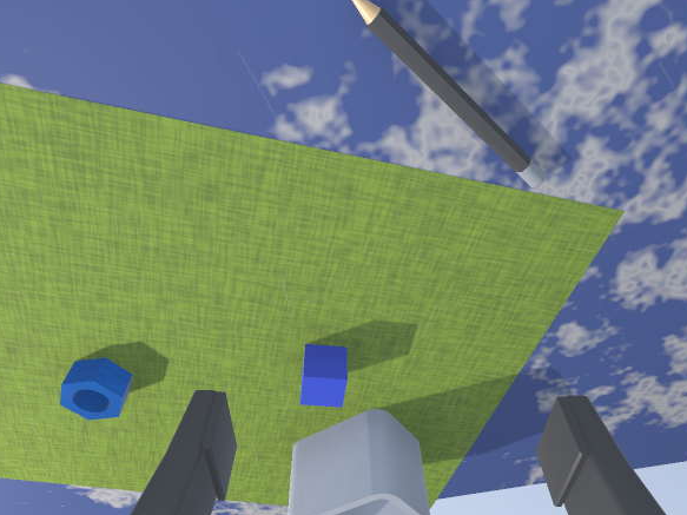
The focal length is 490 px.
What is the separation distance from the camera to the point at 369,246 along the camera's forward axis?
280mm

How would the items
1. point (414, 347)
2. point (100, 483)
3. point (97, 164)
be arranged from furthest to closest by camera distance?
point (100, 483) > point (414, 347) > point (97, 164)

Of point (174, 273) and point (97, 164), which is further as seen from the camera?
point (174, 273)

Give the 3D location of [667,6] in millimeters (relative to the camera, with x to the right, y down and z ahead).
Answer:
(139, -107, 209)

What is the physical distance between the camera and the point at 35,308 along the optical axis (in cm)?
30.4

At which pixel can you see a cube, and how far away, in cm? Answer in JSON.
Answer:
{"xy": [324, 375], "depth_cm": 30.5}

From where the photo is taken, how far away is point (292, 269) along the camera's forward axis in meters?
0.288

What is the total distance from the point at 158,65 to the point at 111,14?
1.01 inches

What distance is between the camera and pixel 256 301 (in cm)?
30.3

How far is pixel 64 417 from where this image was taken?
369 millimetres

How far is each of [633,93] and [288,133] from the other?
0.165 metres

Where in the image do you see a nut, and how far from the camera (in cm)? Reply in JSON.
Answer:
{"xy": [97, 380], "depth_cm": 31.6}

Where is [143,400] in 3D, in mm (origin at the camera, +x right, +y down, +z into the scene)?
(-148, 105, 358)

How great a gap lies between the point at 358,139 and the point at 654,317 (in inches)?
9.06

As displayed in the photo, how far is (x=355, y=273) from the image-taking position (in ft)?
0.955

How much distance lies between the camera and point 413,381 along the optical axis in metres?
0.349

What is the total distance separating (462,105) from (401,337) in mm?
159

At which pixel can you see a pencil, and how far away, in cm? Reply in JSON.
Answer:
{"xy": [447, 88], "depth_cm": 21.9}

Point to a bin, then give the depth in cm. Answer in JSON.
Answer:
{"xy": [356, 477], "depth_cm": 33.2}

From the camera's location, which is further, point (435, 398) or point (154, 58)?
point (435, 398)

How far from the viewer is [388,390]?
35.5cm
